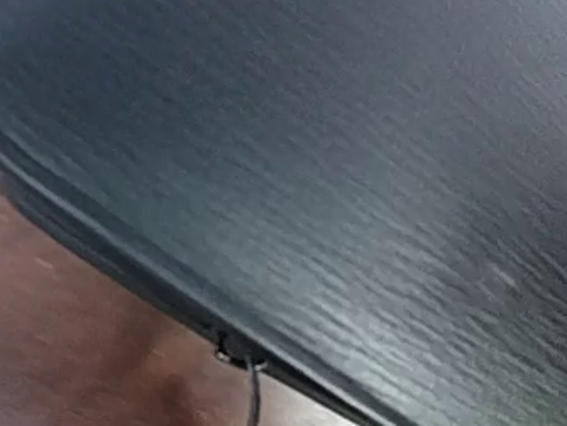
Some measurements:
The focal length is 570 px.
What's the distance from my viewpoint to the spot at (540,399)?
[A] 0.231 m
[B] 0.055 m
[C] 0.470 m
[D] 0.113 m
[D]
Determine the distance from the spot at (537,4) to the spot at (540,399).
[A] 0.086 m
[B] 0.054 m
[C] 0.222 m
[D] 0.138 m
[A]
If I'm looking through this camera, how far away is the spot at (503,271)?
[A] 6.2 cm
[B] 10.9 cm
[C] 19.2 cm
[B]
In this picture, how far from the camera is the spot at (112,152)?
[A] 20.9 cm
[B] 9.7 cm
[B]
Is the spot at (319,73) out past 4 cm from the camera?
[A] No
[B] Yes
[B]
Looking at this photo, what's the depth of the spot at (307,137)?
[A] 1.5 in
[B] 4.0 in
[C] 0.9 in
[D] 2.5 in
[B]
